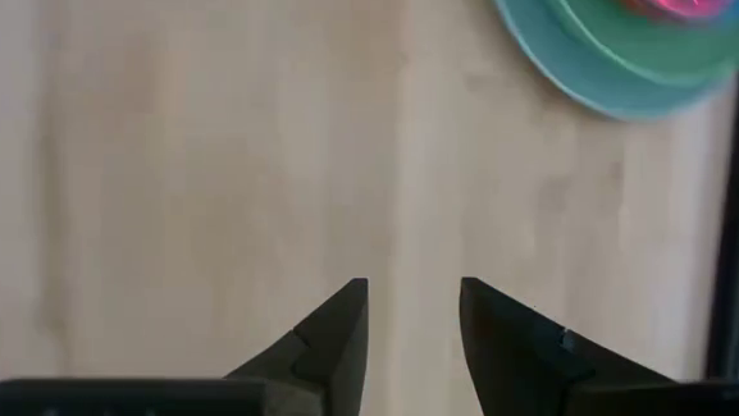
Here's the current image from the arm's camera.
How far is the light blue plate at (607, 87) displaced vertically from the end effector's aim, in the end effector frame in metres? Digits only. Count down as positive. -> -0.044
Lateral shift needed to align the end effector with the light blue plate in metres? Digits only. Count right as positive. -> 0.151
depth from camera for the light blue plate
Use metres. Digits only. -> 0.283
